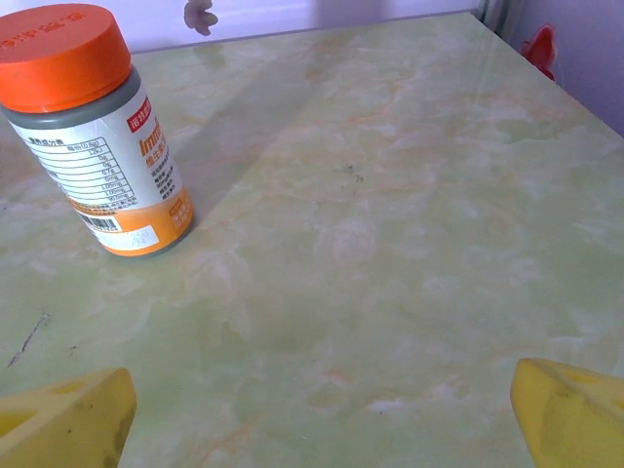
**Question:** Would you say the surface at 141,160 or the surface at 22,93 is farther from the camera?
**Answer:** the surface at 141,160

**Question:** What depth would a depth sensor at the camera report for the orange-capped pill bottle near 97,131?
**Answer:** approximately 14.6 cm

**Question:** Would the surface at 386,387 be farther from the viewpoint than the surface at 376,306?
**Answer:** no

